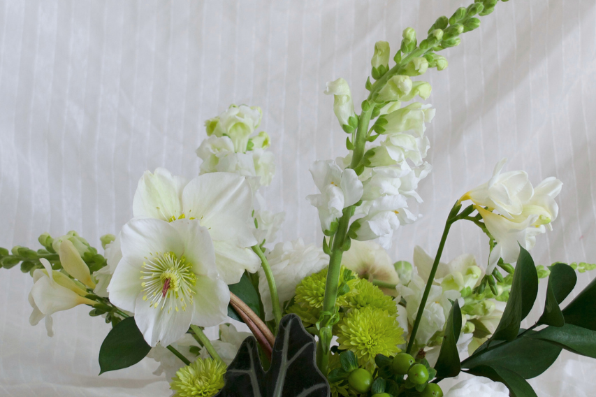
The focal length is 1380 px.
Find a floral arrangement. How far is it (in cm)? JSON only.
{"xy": [339, 309], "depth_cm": 98.8}
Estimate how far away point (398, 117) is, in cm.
93.4
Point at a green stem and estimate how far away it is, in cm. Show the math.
Location: (433, 274)
Opposite edges: (408, 351), (457, 201)
Size in pixels = √((457 - 408)² + (351 - 201)²) = 158 px
Physical size ≈ 11.2 cm
Distance = focal length · physical size / size in pixels = 1380 · 11.2 / 158 = 97.8 cm
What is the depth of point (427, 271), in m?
1.047
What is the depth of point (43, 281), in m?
0.971
